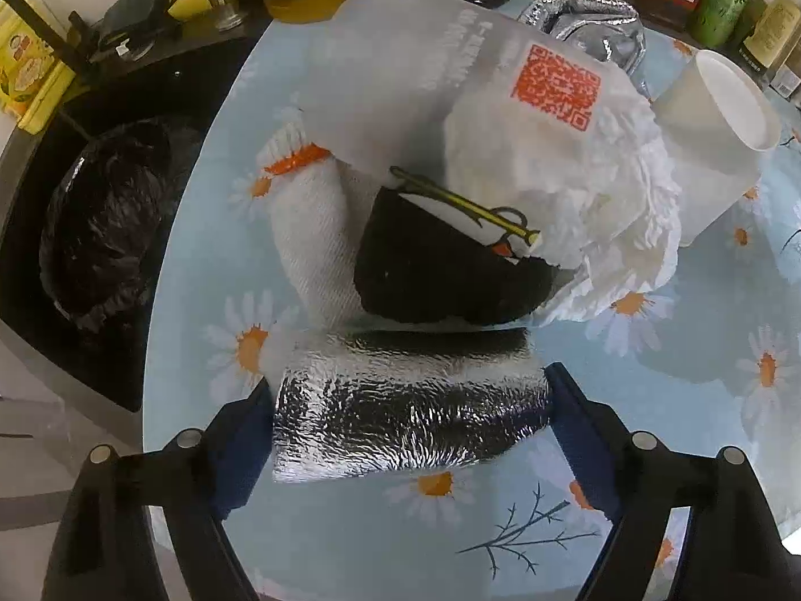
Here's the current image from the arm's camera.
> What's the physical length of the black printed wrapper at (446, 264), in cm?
Maybe 7.3 cm.
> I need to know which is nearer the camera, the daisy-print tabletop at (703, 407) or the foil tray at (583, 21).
That's the foil tray.
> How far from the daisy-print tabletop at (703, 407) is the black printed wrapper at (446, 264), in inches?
~6.7 in
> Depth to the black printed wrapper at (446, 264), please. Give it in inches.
4.5 in from the camera.
